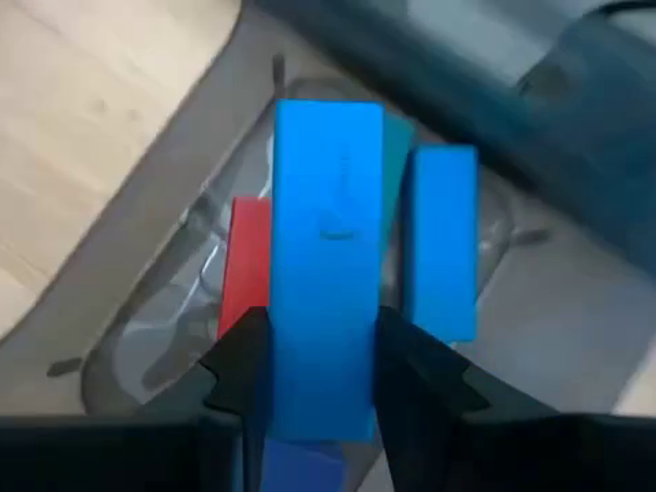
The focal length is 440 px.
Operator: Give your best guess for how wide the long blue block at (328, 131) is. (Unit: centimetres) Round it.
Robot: 2 centimetres.
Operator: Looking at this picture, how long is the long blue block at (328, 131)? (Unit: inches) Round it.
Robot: 3 inches.
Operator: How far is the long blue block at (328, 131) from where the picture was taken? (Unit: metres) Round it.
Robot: 0.09 metres.
